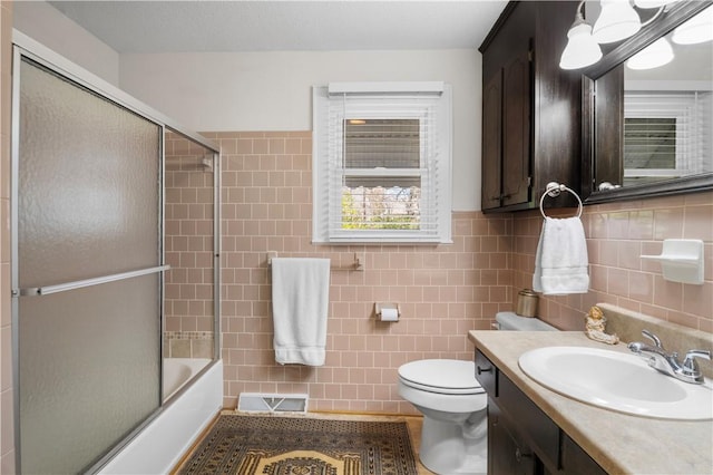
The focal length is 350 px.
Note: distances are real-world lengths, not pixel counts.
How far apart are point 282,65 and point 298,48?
0.14m

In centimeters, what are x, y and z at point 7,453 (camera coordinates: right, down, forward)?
(-93, 58, 92)

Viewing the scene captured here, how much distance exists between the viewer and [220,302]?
228 cm

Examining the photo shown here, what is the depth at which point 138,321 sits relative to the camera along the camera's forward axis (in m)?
1.54

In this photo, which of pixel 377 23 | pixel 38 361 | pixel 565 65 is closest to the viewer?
pixel 38 361

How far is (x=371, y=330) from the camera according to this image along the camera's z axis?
2252 mm

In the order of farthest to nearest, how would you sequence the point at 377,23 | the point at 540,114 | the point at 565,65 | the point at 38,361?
the point at 377,23 > the point at 540,114 > the point at 565,65 > the point at 38,361

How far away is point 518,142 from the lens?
169cm

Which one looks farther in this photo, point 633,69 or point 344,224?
point 344,224

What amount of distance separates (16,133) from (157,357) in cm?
112

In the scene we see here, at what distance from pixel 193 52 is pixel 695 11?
2.47m

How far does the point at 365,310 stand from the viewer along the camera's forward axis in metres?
2.25

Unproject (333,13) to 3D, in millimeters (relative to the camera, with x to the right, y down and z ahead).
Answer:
(-124, -1214, 1876)

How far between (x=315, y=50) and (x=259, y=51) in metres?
0.37

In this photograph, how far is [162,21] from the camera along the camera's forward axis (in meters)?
1.96

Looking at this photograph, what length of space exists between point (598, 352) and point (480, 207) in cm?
125

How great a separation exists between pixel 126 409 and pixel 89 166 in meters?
1.01

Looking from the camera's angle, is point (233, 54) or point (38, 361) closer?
point (38, 361)

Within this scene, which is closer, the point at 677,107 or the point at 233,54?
the point at 677,107

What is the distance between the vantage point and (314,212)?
2.24 metres

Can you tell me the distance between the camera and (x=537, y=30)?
1533mm

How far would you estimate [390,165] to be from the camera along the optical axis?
223cm

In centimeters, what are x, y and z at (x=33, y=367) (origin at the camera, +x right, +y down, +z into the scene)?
(-98, 40, 105)
